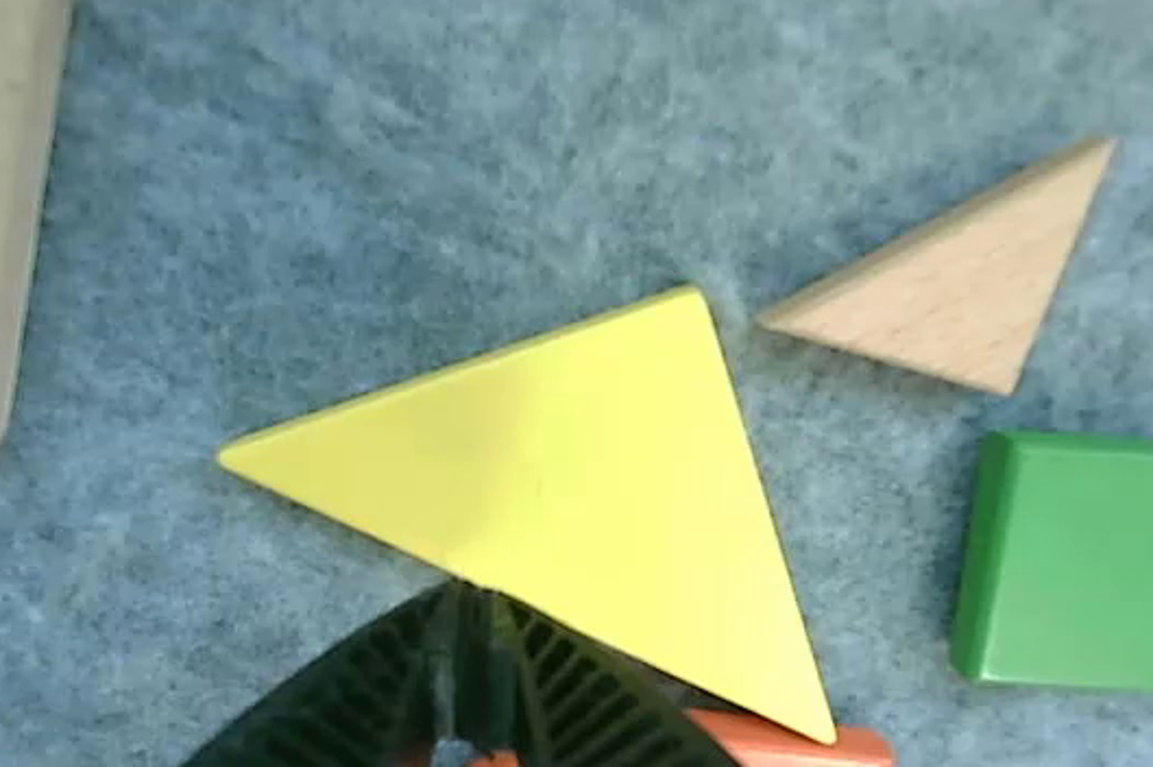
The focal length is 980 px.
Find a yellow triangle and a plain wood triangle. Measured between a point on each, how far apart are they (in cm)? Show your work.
Yellow triangle: at (552, 482), depth: about 13.1 cm
Plain wood triangle: at (951, 288), depth: about 12.5 cm
Gap across the image: about 5.6 cm
Depth gap = 13.1 - 12.5 = 0.6 cm
Total distance = sqrt(gap across the image^2 + depth gap^2) = sqrt(5.6^2 + 0.6^2) = 5.6 cm
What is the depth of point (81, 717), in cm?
14.9
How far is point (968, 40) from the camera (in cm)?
12.7
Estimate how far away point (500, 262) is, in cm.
13.3
